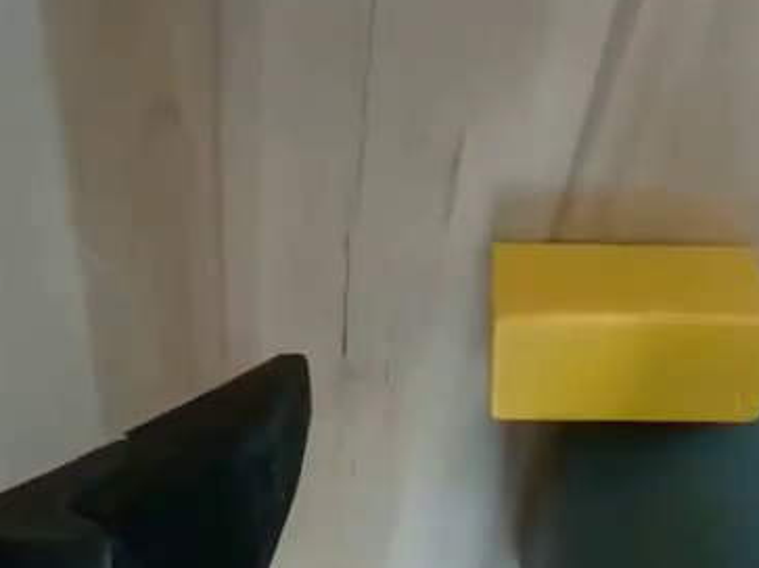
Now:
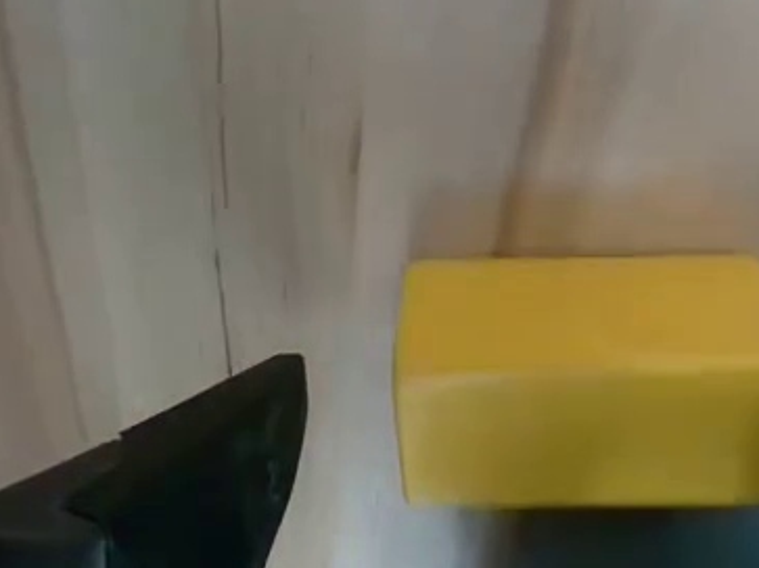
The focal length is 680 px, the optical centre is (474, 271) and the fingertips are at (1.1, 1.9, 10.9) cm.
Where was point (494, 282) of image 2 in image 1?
[554, 258]
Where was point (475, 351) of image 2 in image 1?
[547, 305]
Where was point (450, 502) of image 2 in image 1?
[522, 416]
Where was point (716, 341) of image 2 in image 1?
[711, 301]
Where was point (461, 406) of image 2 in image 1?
[532, 340]
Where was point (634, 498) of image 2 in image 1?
[651, 410]
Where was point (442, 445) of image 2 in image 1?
[521, 369]
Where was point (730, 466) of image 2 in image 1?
[718, 394]
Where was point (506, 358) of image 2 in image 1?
[568, 310]
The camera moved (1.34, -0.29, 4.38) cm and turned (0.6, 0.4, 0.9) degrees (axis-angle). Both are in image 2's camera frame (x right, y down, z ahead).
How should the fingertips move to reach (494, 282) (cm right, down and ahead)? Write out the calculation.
Same point in image 1: (554, 258)
Lens distortion: small
Without the rotation = (554, 258) rotated by (-0.6, -0.4, -0.9) degrees = (549, 264)
Disparity in x = 549 - 494 = 55 px
Pixels from centre = 549 - 474 = 75 px
Depth = (focal length * move right - pixels from centre * move ahead) / disparity = (680 * 1.34 - 75 * 4.38) / 55 = (911.2 - 328.5) / 55 = 582.7 / 55 = 10.6 cm
Right of the camera = (x - centre x) * depth / focal length = (494 - 474) * 10.6 / 680 = 0.3 cm
Down from the camera = (y - centre y) * depth / focal length = (282 - 271) * 10.6 / 680 = 0.2 cm
Offset = (right, down, depth) - fingertips = (0.3, 0.2, 10.6) - (1.1, 1.9, 10.9) = (-0.8, -1.7, -0.3) cm
Between the fingers? maybe
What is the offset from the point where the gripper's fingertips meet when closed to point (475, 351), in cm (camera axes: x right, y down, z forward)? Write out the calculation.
Same point in image 1: (547, 305)
Lens distortion: small
Without the rotation = (547, 305) rotated by (-0.6, -0.4, -0.9) degrees = (543, 311)
Disparity in x = 543 - 475 = 68 px
Pixels from centre = 543 - 474 = 69 px
Depth = (focal length * move right - pixels from centre * move ahead) / disparity = (680 * 1.34 - 69 * 4.38) / 68 = (911.2 - 302.22) / 68 = 608.98 / 68 = 9.0 cm
Right of the camera = (x - centre x) * depth / focal length = (475 - 474) * 9.0 / 680 = 0.0 cm
Down from the camera = (y - centre y) * depth / focal length = (351 - 271) * 9.0 / 680 = 1.1 cm
Offset = (right, down, depth) - fingertips = (0.0, 1.1, 9.0) - (1.1, 1.9, 10.9) = (-1.1, -0.8, -1.9) cm
Between the fingers? maybe
